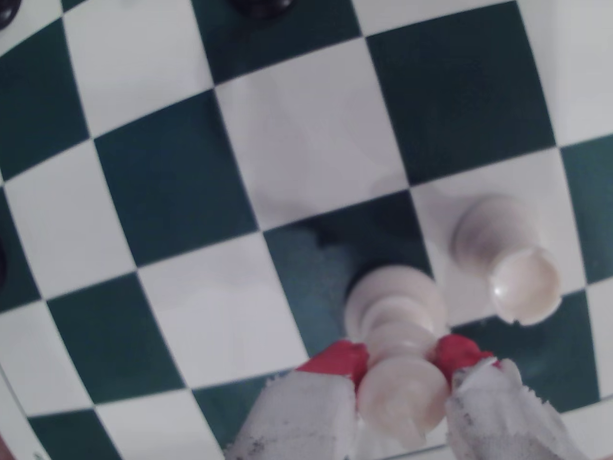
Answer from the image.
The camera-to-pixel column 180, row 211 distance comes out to 13.9 centimeters.
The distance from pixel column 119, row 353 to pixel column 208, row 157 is 6.2 centimeters.
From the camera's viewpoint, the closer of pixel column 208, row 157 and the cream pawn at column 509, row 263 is the cream pawn at column 509, row 263.
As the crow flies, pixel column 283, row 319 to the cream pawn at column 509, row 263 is 6.2 centimeters.
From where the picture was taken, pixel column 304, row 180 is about 13.3 centimeters away.
